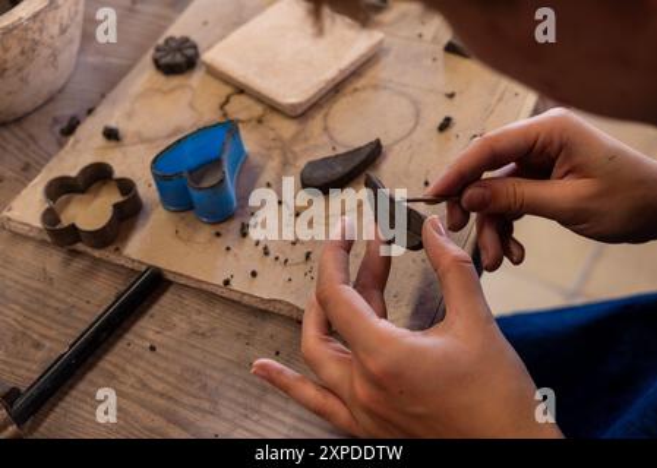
Between the spot at pixel 321,2 and the black metal rod, the object deeper in the scene is the black metal rod.
The camera depth at the spot at pixel 447,183 is 56.6 centimeters.
Depth-wise, of the spot at pixel 348,104 and the spot at pixel 299,290, the nearer is the spot at pixel 299,290.
The dark clay piece seen at 340,167 has a depth from the camera of 60.3 centimeters.
A straight line from the spot at pixel 447,183 to the dark clay piece seen at 340,167 would be 6.7 centimeters long.
